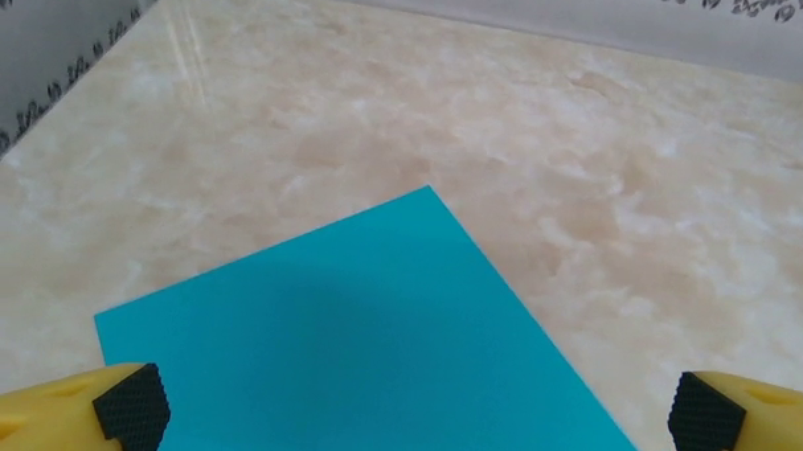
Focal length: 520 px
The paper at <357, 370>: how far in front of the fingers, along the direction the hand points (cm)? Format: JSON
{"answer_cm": 11.4}
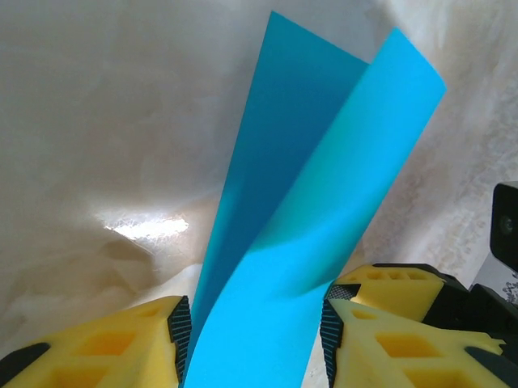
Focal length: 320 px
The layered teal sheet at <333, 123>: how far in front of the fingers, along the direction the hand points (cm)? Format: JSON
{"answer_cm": 4.7}
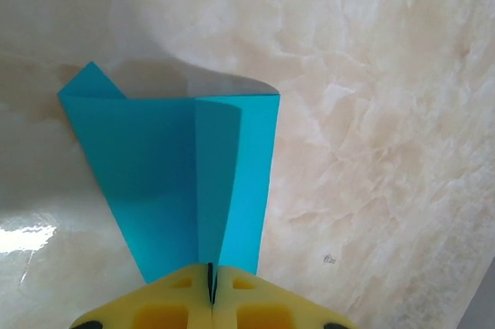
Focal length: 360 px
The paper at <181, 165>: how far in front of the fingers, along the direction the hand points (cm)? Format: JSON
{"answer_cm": 3.8}
